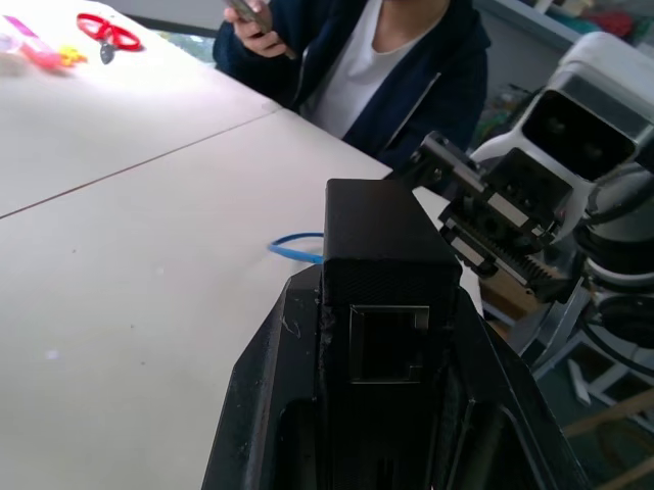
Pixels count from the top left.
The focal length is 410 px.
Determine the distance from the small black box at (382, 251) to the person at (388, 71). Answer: 30.9 inches
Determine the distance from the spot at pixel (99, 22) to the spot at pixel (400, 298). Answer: 30.1 inches
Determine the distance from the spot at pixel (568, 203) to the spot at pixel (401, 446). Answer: 6.4 inches
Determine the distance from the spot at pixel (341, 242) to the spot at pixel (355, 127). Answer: 30.8 inches
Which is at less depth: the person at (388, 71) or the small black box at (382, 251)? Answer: the small black box
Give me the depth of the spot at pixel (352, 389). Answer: 2.6 inches
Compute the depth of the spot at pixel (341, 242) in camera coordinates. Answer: 2.8 inches
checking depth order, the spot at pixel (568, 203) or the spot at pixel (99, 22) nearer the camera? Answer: the spot at pixel (568, 203)
